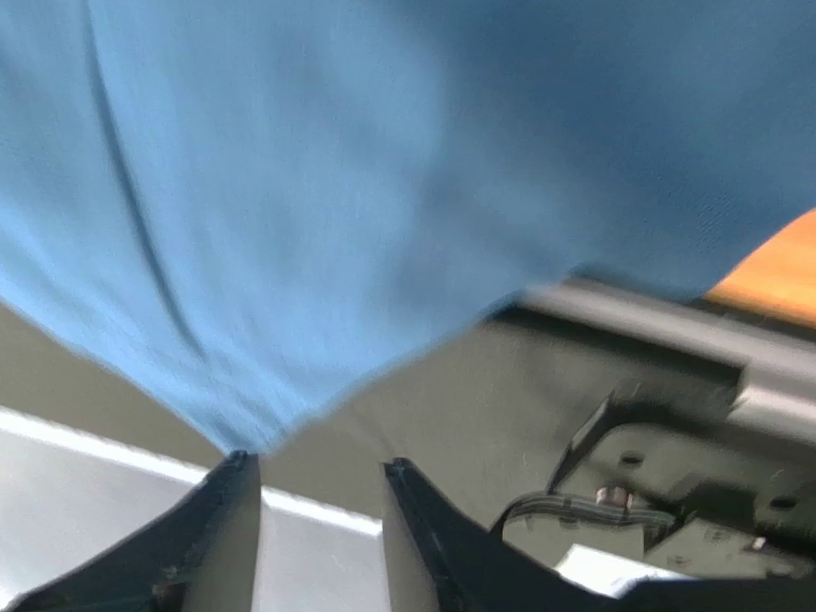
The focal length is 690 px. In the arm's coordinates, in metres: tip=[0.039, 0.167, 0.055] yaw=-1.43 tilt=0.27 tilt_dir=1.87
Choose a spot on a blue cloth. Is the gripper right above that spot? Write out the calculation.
Blue cloth: at (255, 185)
Where the gripper would land: (364, 313)
Gap right in the image ≈ -0.027 m
Gap up in the image ≈ 0.033 m
Image right, in the arm's axes = (cos(yaw), sin(yaw)) = (cos(-1.43), sin(-1.43)) = (0.140, -0.990)
Image up, in the arm's axes = (-sin(yaw), cos(yaw)) = (0.990, 0.140)
Move = gap right * image right + gap up * image up = -0.027 * (0.140, -0.990) + 0.033 * (0.990, 0.140) = (0.029, 0.031) m
Goal = tip + move = (0.039, 0.167) + (0.029, 0.031) = (0.068, 0.198) m
Length of the move = sqrt(0.029^2 + 0.031^2) = 0.042 m
Lined up (within 0.02 m)? 0.042 >= 0.02, so no
